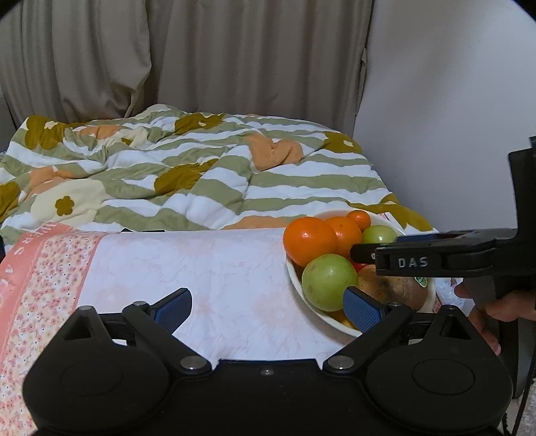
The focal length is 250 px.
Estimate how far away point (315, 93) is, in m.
1.247
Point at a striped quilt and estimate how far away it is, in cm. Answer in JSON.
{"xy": [162, 168], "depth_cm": 73.4}
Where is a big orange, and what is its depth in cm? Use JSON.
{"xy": [308, 238], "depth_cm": 25.4}
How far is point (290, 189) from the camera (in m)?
0.757
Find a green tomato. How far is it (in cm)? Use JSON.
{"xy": [328, 274], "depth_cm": 21.7}
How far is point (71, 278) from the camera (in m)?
0.249
